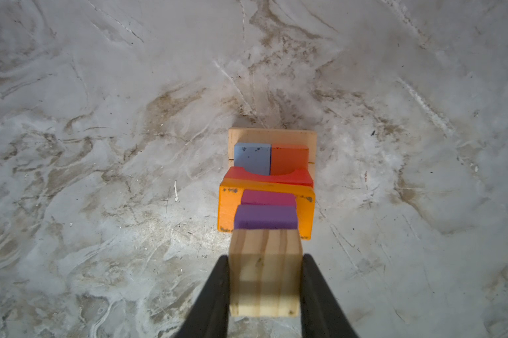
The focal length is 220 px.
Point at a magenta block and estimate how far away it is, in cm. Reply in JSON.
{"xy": [268, 198], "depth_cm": 12.5}
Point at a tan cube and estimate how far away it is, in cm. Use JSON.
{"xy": [263, 273], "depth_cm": 8.6}
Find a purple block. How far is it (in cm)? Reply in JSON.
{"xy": [265, 218], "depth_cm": 10.6}
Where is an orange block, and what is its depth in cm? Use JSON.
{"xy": [225, 214], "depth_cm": 13.4}
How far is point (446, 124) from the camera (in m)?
0.20
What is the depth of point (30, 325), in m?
0.24
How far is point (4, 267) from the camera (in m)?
0.23
